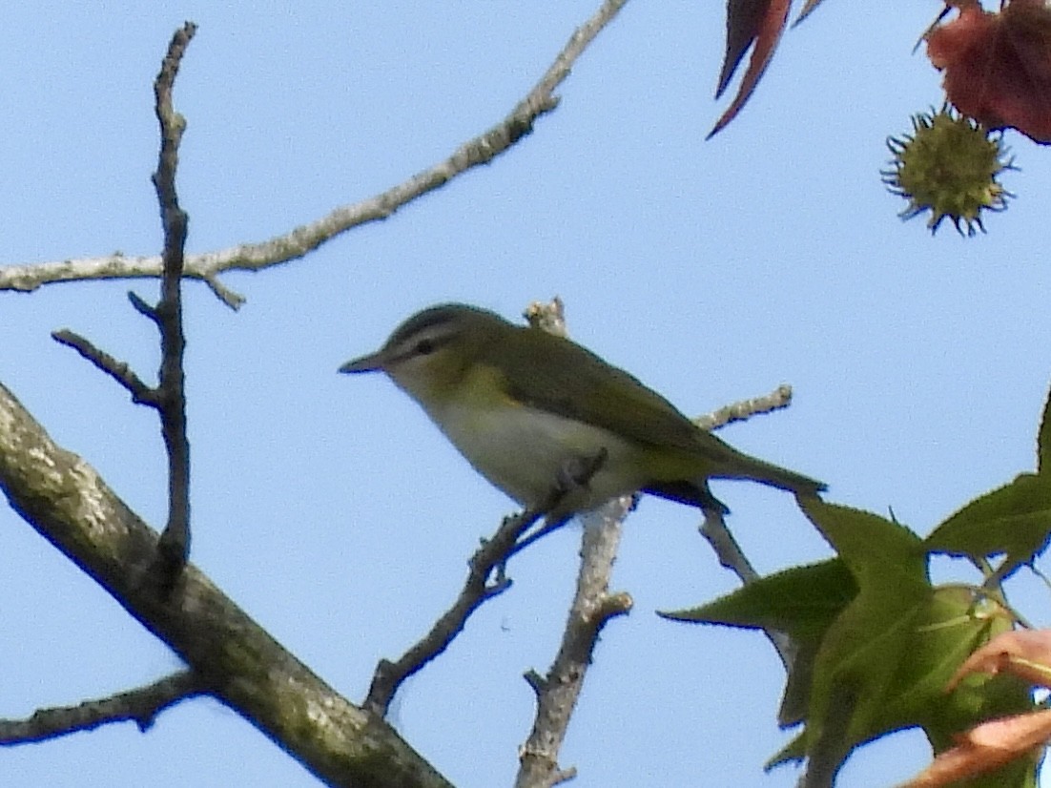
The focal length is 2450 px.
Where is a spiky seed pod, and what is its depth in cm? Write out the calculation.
Location: (948, 170)
Edge pixels: (892, 136), (1006, 206)
Apparent size = √((1006 − 892)² + (206 − 136)²) = 134 px
Real size ≈ 3.5 cm
Depth = focal length × real size ÷ apparent size = 2450 × 3.5 ÷ 134 = 64.0 cm
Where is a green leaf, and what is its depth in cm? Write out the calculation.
Location: (789, 615)
Edge pixels: (667, 618), (855, 592)
Apparent size = √((855 − 667)² + (618 − 592)²) = 190 px
Real size ≈ 4.4 cm
Depth = focal length × real size ÷ apparent size = 2450 × 4.4 ÷ 190 = 56.7 cm
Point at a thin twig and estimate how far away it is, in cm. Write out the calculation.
Location: (171, 312)
Edge pixels: (175, 34), (175, 572)
Apparent size = 572 − 34 = 538 px
Real size ≈ 14.0 cm
Depth = focal length × real size ÷ apparent size = 2450 × 14.0 ÷ 538 = 63.8 cm
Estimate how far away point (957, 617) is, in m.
0.559
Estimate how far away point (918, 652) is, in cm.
55.8
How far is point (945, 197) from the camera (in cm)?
64.2
